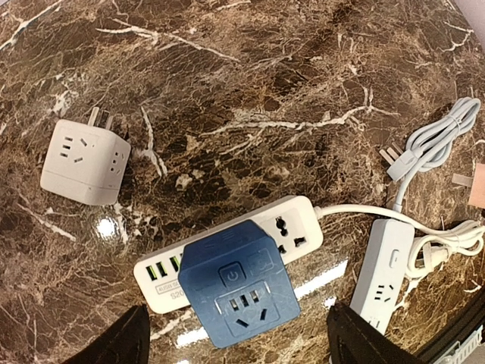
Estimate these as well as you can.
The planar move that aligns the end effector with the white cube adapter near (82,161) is twelve centimetres left and three centimetres up.
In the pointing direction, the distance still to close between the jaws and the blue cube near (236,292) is four centimetres.
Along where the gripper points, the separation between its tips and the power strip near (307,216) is twelve centimetres.
